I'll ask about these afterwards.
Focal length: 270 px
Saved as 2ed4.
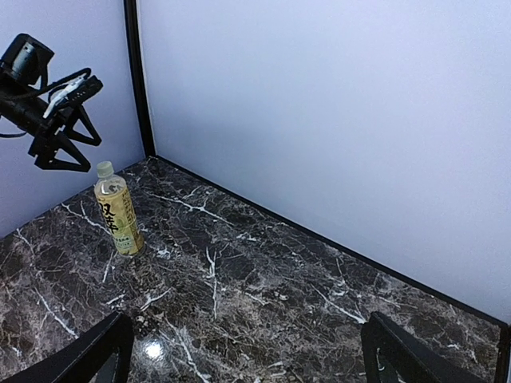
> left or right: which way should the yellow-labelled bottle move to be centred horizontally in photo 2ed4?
right
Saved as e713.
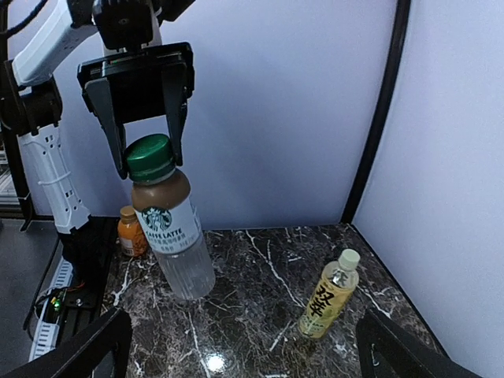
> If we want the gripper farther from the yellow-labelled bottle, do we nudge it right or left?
left
